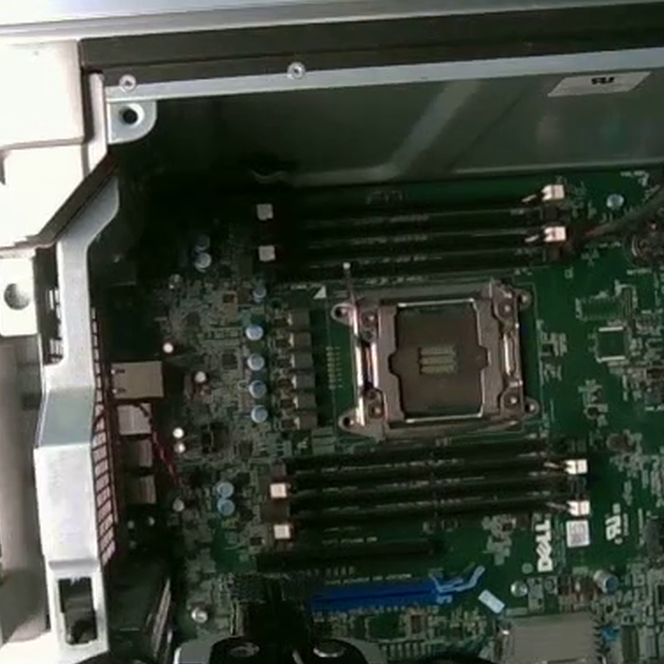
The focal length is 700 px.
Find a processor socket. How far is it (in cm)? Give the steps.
Position in the image: (435, 365)
Opposite edges: (354, 367), (519, 354)
Size in the image = √((519 - 354)² + (367 - 354)²) = 166 px
Real size ≈ 8.4 cm
Distance = focal length · real size / size in the image = 700 · 8.4 / 166 = 35.4 cm
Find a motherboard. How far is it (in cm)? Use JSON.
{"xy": [411, 409], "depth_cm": 35.2}
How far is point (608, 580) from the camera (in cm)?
35.1
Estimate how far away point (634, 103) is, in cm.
26.8
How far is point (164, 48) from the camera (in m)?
0.20
